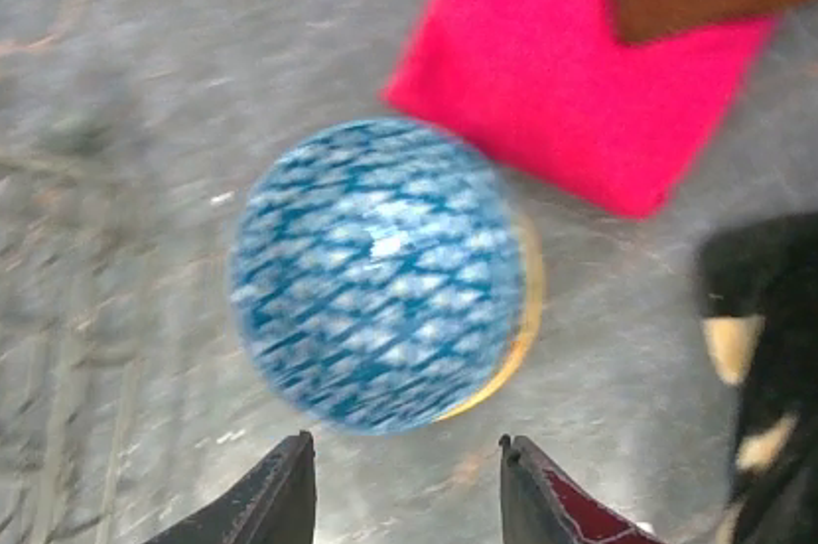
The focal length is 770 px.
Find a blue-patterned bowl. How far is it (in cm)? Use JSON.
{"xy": [383, 263], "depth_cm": 26.5}
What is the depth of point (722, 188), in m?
0.393
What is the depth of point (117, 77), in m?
0.432
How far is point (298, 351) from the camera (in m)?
0.280
